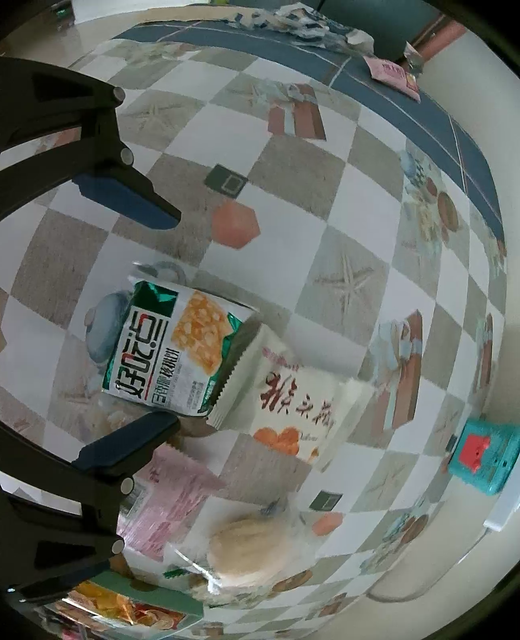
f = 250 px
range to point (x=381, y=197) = 16.0 centimetres
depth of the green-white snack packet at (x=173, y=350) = 10.9 centimetres
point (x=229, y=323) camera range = 11.7 centimetres
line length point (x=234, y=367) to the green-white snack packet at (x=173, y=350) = 3.3 centimetres
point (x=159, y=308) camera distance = 10.9 centimetres
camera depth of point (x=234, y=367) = 12.3 centimetres
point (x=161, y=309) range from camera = 10.9 centimetres
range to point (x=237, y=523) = 12.5 centimetres
